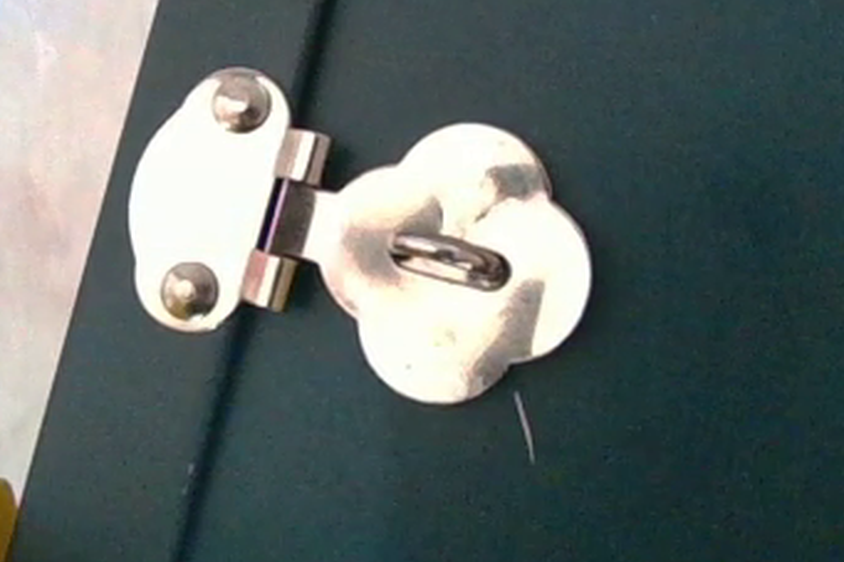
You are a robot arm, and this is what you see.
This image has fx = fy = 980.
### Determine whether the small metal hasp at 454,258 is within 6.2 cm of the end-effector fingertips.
yes

